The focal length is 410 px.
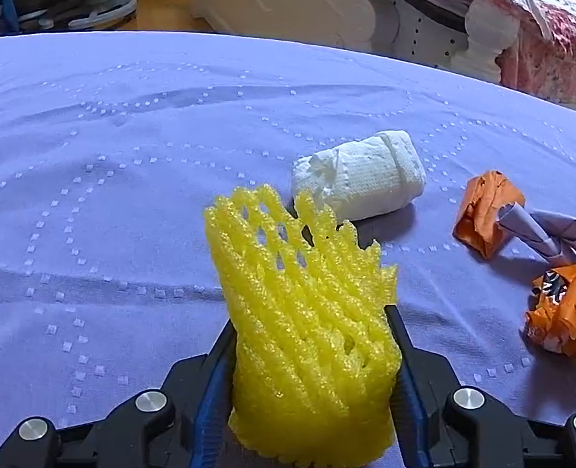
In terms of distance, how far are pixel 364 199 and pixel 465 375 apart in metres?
0.08

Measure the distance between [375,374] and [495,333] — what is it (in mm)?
91

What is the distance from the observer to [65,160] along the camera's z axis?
0.20m

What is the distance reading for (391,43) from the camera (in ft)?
2.67

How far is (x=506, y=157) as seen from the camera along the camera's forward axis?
0.836 feet

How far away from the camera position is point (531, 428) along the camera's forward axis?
0.224 feet

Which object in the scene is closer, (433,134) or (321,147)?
(321,147)

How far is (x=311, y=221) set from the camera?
0.415 ft

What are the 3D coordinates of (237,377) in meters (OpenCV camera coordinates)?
(-0.013, 0.037, 0.100)

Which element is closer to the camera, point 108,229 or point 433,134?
point 108,229

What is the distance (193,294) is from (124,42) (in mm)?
277

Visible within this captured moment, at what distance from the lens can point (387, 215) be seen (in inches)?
7.79

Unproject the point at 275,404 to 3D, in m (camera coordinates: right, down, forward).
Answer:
(-0.003, 0.042, 0.094)

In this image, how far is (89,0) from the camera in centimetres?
185.7

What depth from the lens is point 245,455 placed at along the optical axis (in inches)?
4.51

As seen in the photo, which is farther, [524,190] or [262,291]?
[524,190]

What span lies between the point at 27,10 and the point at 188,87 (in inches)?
101.86

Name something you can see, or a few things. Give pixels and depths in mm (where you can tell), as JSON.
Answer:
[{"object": "white wad", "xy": [361, 175], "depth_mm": 168}, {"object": "purple cloth", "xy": [41, 208], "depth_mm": 173}, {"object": "yellow foam net", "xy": [307, 341]}, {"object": "small orange scrap", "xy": [487, 215], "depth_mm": 187}, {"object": "crumpled lilac paper", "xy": [554, 235], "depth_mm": 172}]
